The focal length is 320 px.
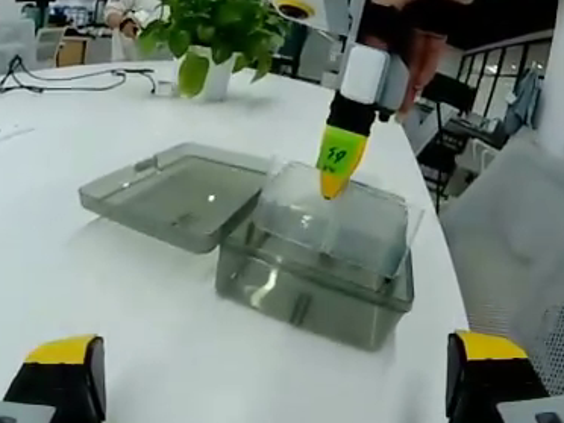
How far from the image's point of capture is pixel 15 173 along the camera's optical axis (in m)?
0.246

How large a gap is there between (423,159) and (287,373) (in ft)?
10.051

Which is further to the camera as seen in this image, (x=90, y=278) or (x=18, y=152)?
(x=18, y=152)

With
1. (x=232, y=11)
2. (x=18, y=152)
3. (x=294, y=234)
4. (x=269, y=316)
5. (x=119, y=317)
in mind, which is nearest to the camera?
(x=119, y=317)

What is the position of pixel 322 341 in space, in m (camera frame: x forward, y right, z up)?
(0.183, 0.025, -0.079)

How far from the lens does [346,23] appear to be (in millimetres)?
197

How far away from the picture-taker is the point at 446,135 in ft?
8.878

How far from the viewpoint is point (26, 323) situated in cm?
12.7

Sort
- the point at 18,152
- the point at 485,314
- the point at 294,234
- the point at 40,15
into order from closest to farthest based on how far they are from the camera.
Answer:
the point at 294,234 → the point at 485,314 → the point at 18,152 → the point at 40,15

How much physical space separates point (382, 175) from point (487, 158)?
2230 millimetres

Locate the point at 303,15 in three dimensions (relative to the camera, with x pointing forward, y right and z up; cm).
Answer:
(20.2, 1.7, 14.2)

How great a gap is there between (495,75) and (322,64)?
3.135m

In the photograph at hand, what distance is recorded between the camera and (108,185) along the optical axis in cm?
22.5

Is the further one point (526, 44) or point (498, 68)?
point (498, 68)

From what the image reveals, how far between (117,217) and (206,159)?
0.145 meters

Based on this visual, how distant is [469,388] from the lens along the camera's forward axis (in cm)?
7.3

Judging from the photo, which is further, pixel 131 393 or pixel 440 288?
pixel 440 288

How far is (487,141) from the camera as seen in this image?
8.552 feet

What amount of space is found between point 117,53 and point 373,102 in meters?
1.571

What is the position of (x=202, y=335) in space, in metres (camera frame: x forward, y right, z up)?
(0.166, -0.044, -0.070)

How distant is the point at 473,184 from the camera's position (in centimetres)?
38.3

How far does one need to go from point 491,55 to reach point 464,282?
628.1cm

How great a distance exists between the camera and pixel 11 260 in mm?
158
